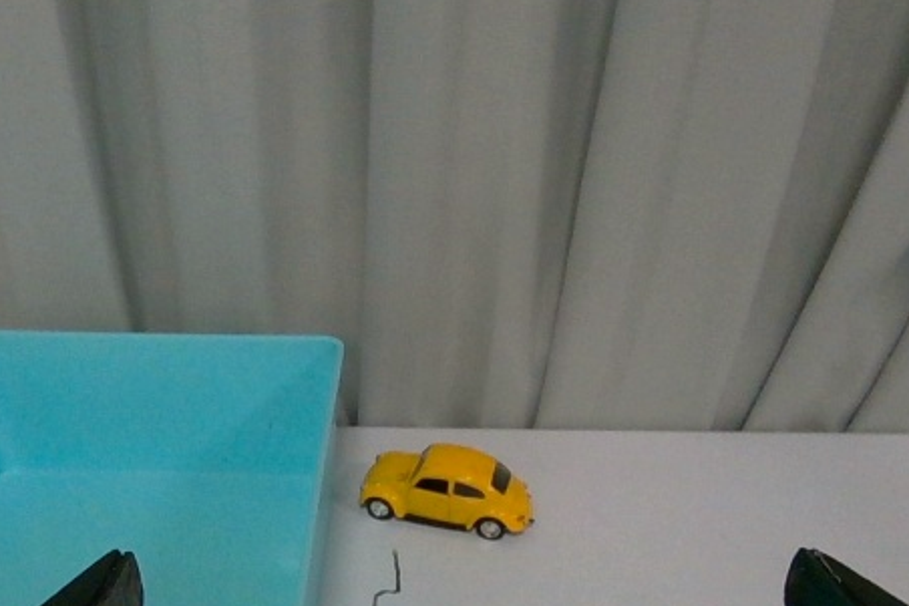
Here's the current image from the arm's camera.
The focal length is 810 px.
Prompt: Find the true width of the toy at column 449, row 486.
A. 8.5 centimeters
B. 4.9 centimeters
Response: B

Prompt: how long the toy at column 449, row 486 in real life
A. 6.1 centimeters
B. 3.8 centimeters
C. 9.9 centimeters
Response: C

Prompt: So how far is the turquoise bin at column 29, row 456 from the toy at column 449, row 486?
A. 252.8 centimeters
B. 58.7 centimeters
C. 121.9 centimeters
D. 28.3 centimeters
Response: D

